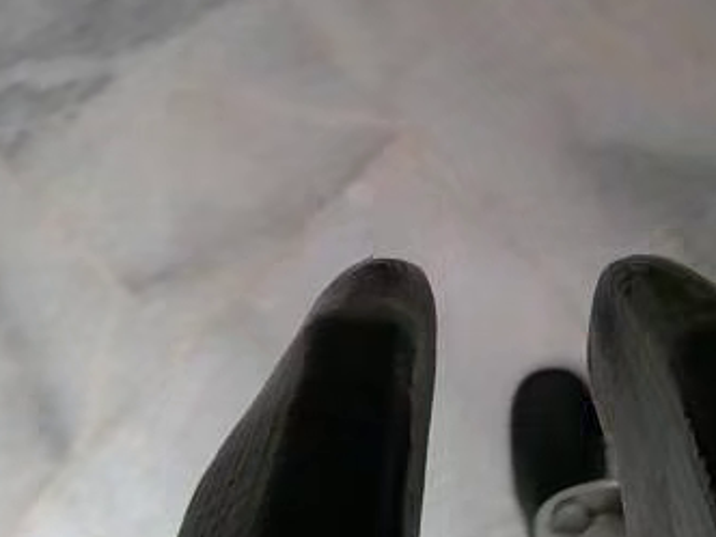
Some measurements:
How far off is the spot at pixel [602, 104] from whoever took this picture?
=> 0.658 meters.
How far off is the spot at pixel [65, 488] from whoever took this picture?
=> 0.707 meters.
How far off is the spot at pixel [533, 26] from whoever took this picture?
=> 0.669 meters.
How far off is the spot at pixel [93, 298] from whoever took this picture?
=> 0.711 meters.
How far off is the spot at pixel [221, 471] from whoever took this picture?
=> 0.070 meters.
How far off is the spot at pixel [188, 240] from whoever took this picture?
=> 0.701 meters.
